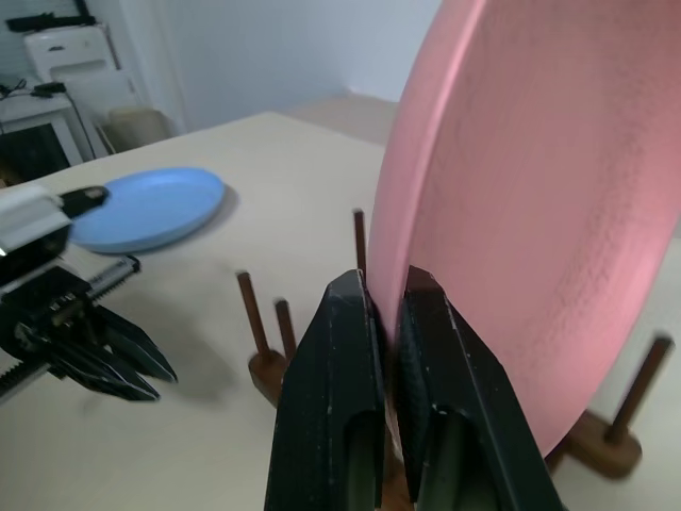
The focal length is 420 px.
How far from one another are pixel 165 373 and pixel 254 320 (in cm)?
6.2

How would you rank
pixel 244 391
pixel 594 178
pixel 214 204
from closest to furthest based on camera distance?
pixel 594 178, pixel 244 391, pixel 214 204

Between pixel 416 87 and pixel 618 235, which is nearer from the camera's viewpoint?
pixel 416 87

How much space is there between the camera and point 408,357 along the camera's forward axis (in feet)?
0.222

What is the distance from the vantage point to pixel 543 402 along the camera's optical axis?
0.169 m

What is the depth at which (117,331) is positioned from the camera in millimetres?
243

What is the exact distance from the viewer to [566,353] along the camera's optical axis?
0.181 m

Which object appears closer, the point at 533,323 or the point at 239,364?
the point at 533,323

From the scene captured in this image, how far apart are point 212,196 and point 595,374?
0.454 metres

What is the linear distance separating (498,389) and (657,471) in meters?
0.235

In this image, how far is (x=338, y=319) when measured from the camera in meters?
0.070

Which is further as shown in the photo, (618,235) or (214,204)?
(214,204)

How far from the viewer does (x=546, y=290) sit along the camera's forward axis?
17.5 centimetres

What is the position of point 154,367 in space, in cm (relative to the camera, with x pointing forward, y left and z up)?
(23.5, 10.1, -6.3)

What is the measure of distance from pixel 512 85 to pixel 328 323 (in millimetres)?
83

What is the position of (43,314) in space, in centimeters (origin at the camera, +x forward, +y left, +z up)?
(22.6, 15.9, -3.2)

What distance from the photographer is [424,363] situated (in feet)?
0.208

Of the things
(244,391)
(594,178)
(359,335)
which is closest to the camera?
(359,335)

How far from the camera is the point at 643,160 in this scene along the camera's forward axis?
17.3 cm

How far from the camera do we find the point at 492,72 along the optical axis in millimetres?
101

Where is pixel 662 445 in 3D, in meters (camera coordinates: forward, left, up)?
(0.230, -0.182, -0.106)

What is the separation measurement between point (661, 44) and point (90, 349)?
0.292 meters

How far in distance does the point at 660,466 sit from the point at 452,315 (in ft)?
0.783
